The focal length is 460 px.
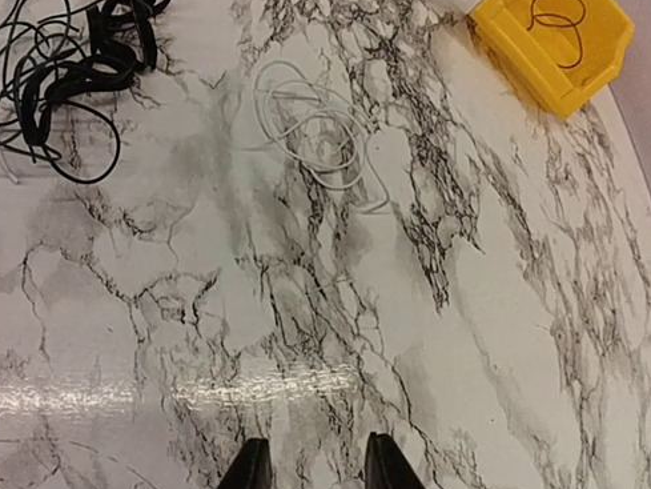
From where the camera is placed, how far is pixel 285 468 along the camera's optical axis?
0.213 m

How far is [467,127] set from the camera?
1.079 feet

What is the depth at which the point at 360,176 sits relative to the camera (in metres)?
0.279

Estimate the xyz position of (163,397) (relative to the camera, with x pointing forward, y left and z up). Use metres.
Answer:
(0.203, 0.077, -0.074)

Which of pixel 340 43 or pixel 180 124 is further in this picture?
pixel 340 43

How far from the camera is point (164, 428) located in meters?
0.198

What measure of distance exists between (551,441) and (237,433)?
21.5cm

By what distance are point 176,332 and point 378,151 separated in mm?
167

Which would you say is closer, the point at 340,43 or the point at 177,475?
the point at 177,475

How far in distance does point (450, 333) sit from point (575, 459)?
0.149m

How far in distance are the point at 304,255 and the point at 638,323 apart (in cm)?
31.5

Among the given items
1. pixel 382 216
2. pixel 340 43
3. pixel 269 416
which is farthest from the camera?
pixel 340 43

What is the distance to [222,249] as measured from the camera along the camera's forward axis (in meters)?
0.235

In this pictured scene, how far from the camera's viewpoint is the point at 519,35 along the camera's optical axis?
0.330 metres

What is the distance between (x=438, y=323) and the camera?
268mm

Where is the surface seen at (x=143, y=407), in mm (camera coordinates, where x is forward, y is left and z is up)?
(198, 86, -78)

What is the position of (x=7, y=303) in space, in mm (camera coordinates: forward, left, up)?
(186, 155, -30)

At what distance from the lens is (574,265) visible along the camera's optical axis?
1.081ft

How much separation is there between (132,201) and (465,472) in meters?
0.245

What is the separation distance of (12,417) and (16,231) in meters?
0.093

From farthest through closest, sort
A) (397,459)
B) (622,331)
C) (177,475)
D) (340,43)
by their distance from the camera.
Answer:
(622,331) > (340,43) > (177,475) > (397,459)

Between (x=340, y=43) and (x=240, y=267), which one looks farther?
(x=340, y=43)

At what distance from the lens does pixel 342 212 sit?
0.878ft
